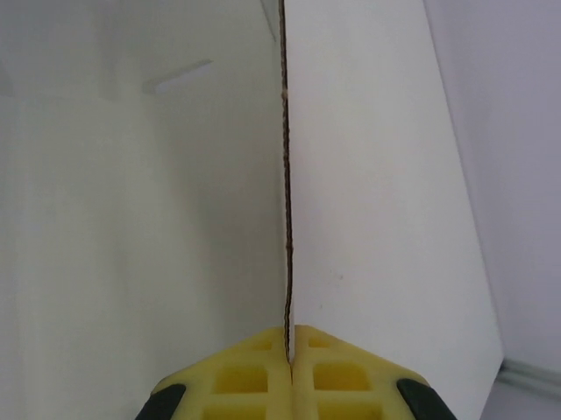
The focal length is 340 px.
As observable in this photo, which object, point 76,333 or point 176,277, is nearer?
point 76,333

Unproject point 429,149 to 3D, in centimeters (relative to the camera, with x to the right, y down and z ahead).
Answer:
(15.8, -6.6, 36.8)

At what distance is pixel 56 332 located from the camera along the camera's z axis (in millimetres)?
150

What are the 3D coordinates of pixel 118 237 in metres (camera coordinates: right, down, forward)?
(-0.080, 0.014, 0.167)

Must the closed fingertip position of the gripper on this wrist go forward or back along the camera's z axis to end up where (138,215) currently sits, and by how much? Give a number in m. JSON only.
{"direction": "forward", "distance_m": 0.079}

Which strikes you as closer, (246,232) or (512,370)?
(246,232)

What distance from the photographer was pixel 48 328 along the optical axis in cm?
14.8

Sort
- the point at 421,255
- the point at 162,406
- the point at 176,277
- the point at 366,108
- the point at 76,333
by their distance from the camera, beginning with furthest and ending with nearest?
the point at 421,255 → the point at 366,108 → the point at 176,277 → the point at 76,333 → the point at 162,406

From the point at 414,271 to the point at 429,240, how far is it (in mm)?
44

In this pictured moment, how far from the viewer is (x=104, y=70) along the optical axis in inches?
6.41

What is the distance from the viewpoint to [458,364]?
0.41 meters

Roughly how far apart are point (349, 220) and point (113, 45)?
20.0 centimetres

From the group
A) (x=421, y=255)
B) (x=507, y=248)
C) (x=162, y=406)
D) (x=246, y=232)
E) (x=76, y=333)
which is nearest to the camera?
(x=162, y=406)

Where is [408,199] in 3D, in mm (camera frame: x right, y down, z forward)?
(125, -11, 340)

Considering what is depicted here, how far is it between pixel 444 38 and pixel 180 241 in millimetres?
394

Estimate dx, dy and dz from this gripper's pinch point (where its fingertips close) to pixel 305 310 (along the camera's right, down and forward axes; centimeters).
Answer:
(1.6, 3.7, 15.4)

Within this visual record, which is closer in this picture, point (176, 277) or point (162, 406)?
point (162, 406)

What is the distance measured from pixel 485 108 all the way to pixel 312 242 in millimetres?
309

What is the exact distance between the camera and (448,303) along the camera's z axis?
0.40 m

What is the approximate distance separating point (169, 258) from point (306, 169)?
11.6cm

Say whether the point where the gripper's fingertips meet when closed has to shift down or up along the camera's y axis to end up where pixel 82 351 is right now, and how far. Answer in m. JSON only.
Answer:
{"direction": "down", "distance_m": 0.030}

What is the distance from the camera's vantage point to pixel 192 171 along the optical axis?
19.2 cm

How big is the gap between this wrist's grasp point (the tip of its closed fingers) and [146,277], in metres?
0.11

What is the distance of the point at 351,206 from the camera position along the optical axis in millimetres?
283

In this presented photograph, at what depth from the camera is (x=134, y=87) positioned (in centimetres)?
17.2

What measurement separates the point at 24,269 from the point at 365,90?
0.27m

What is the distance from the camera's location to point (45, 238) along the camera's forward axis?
5.80 inches
